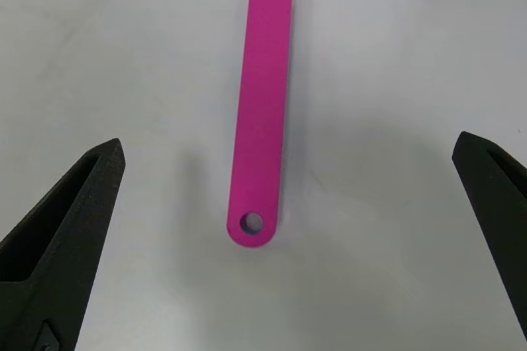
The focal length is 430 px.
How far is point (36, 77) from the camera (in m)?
0.200
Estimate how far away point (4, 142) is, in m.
0.191
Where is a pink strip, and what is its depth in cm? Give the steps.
Location: (260, 130)
Edge pixels: (239, 104), (284, 108)
Size in pixels = sqrt((284 - 239)**2 + (108 - 104)**2) = 45 px
Real size ~ 1.9 cm
Distance = focal length * real size / size in pixels = 430 * 1.9 / 45 = 18.2 cm
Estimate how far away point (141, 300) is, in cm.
17.4
